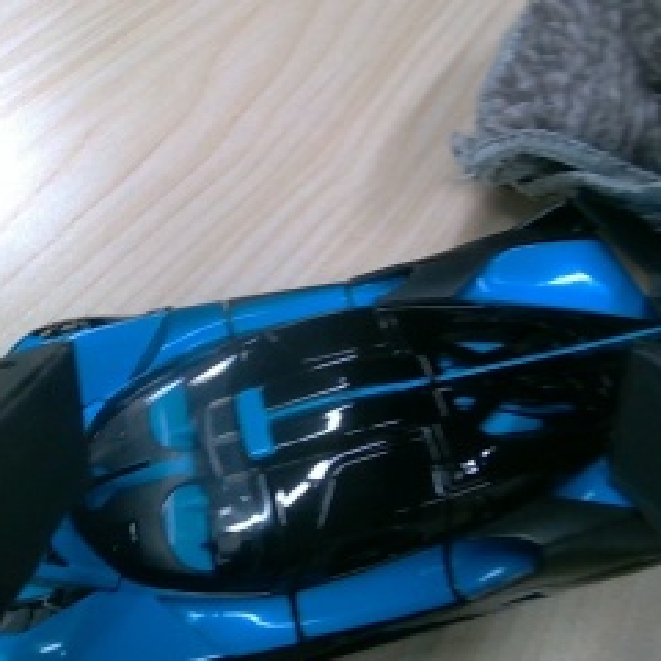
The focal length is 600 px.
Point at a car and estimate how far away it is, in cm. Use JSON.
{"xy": [351, 491], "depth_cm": 9.1}
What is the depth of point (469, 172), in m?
0.15
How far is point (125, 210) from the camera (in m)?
0.16
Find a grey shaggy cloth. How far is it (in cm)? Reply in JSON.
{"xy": [648, 111], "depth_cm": 14.0}
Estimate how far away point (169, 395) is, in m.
0.10
